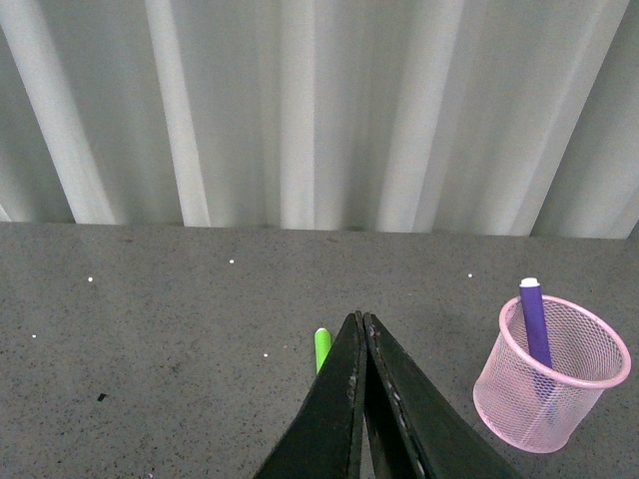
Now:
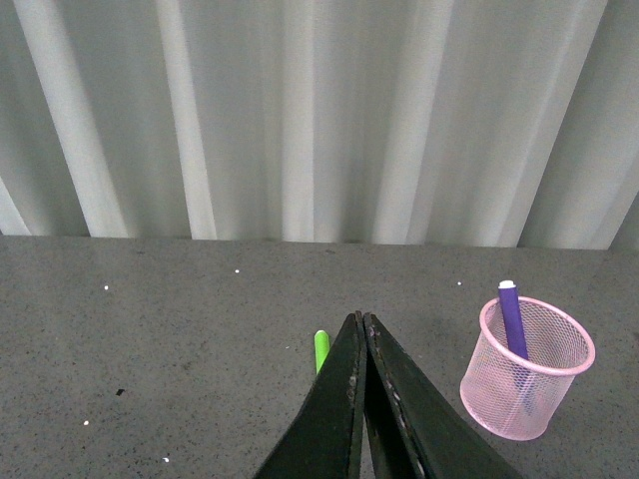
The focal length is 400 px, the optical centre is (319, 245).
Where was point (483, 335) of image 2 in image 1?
[502, 338]
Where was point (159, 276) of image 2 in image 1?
[148, 267]
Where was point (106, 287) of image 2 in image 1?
[90, 279]
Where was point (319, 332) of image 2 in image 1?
[320, 330]
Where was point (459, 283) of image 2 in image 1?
[470, 275]
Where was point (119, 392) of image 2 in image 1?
[100, 398]
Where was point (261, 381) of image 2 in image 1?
[256, 385]
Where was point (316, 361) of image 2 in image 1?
[316, 362]
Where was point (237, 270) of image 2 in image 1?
[231, 261]
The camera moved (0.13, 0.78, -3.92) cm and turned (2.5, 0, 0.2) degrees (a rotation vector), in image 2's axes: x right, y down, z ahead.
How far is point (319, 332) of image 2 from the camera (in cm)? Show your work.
Match in image 1: (320, 330)
Lens distortion: small
With the camera's turn undone = (320, 330) rotated by (-2.5, 0, -0.2) degrees = (320, 348)
Shift in y = 348 - 332 = 16 px
Pixels from centre = 348 - 245 = 103 px
Depth = (focal length × move down - pixels from centre × move ahead) / shift = (400 × 0.78 - 103 × (-3.92)) / 16 = (312 - (-403.76)) / 16 = 715.76 / 16 = 44.7 cm
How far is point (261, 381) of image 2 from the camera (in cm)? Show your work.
Match in image 1: (256, 385)
Lens distortion: small
With the camera's turn undone = (256, 385) rotated by (-2.5, 0, -0.2) degrees = (255, 405)
Shift in y = 405 - 381 = 24 px
Pixels from centre = 405 - 245 = 160 px
Depth = (focal length × move down - pixels from centre × move ahead) / shift = (400 × 0.78 - 160 × (-3.92)) / 24 = (312 - (-627.2)) / 24 = 939.2 / 24 = 39.1 cm
